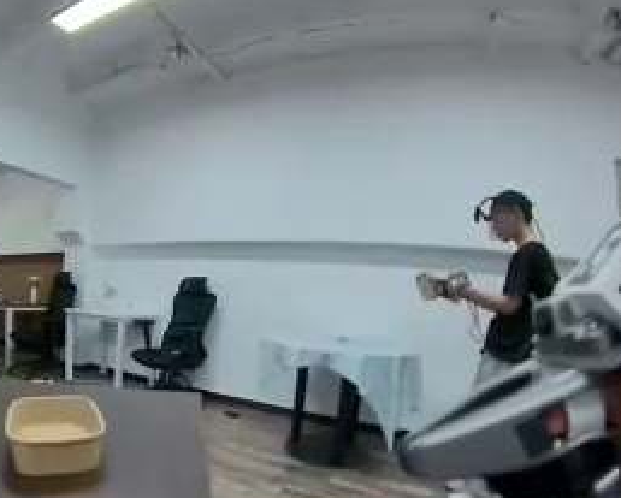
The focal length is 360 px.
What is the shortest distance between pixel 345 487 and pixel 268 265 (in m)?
1.834

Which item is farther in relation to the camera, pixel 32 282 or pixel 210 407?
pixel 32 282

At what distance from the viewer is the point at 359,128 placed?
297.5cm

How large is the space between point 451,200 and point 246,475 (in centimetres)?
230.0

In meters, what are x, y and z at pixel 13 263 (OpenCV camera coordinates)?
(-3.737, 0.014, 3.665)

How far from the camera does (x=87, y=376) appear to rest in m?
3.141

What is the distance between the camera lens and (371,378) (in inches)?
76.41

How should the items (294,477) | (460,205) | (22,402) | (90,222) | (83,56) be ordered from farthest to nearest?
(90,222) > (83,56) > (460,205) > (294,477) > (22,402)

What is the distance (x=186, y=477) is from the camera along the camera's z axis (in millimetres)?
342

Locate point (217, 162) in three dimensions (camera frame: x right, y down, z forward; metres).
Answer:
(-0.804, -0.805, 3.262)

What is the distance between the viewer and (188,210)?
3277 mm

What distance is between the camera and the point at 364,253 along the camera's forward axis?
2.898m

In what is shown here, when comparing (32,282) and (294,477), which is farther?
(32,282)

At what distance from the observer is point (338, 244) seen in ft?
9.687

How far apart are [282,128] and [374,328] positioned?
1795 mm

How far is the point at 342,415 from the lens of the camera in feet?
7.012

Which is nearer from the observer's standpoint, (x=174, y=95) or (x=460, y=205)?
(x=460, y=205)

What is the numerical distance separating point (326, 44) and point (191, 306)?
8.154ft

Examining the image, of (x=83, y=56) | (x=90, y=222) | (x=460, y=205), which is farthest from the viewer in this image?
(x=90, y=222)

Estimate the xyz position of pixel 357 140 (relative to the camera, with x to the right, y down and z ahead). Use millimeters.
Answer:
(378, -846, 2967)

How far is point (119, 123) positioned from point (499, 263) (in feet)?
12.611

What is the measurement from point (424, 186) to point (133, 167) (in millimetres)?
2756

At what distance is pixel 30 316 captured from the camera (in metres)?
3.307
